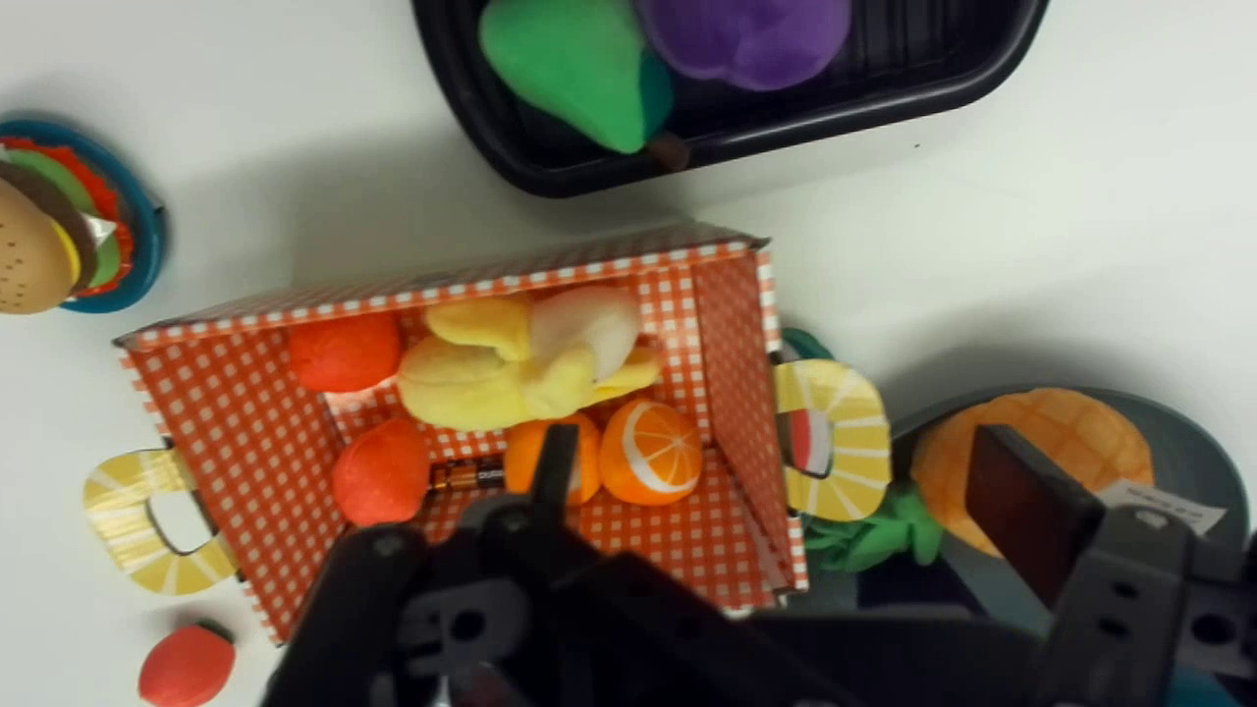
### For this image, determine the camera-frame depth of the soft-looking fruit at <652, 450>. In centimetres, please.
36.5

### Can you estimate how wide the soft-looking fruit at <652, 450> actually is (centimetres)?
5.3

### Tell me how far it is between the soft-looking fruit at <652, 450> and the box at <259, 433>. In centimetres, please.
19.5

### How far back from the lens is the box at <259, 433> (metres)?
0.357

